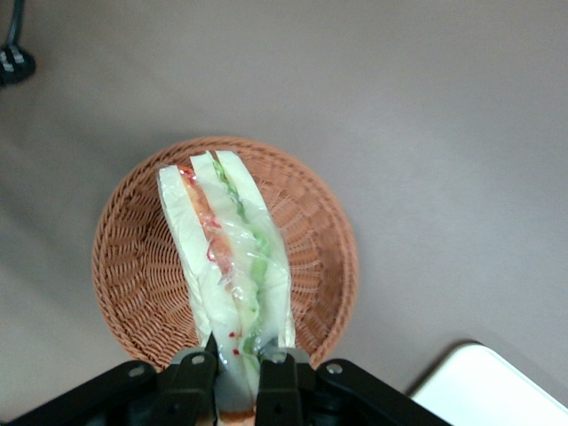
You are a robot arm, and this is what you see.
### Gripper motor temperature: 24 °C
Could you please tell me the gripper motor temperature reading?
It is 24 °C.

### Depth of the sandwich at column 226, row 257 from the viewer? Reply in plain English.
The depth is 138 millimeters.

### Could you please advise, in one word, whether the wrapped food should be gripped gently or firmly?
Gently

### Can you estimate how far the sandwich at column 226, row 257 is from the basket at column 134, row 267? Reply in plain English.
It comes to 322 millimeters.

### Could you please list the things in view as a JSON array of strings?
["wrapped sandwich", "round woven basket", "black gripper", "white object with a rounded corner", "black object at the edge", "grey surface"]

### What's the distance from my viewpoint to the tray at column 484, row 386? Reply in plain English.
Approximately 427 millimeters.

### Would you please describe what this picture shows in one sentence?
A black gripper is at a sandwich in clear wrapping, which lies over a round reddish-brown woven basket on a plain grey surface, with a white object and a black object at the edges.

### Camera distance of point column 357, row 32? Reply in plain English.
387 millimeters, roughly.

